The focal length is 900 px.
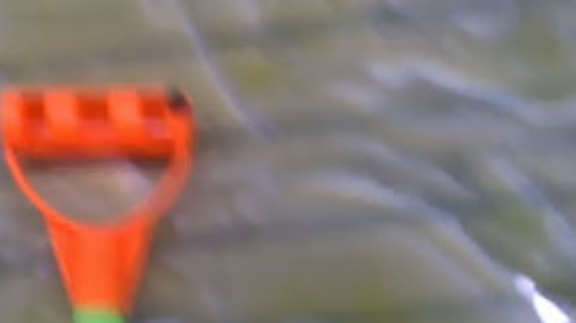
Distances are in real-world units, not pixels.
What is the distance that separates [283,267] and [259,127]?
0.195 ft

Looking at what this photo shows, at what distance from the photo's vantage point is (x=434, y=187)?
38.6cm

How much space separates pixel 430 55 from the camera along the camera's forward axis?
1.284ft

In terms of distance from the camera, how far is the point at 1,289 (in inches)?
14.31

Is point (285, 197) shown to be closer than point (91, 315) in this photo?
No

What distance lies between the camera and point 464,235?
0.39 m

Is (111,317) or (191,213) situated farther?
(191,213)

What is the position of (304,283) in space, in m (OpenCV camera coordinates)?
(0.007, 0.051, 0.377)

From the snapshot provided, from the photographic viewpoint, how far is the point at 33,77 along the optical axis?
373 mm

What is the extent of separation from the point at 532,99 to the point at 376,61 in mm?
66

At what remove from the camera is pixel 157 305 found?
37.0 centimetres

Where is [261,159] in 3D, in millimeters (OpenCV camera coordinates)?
(-11, -1, 380)

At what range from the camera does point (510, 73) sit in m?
0.39

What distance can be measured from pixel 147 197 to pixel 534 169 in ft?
0.52

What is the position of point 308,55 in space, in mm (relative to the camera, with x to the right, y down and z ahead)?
(8, -44, 386)

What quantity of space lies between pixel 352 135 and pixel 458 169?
4.5 centimetres

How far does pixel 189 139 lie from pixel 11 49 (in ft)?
0.28

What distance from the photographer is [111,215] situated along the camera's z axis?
1.217 ft

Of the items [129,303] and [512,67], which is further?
[512,67]

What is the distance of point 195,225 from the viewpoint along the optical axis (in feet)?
1.23

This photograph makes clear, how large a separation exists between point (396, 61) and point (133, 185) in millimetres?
121
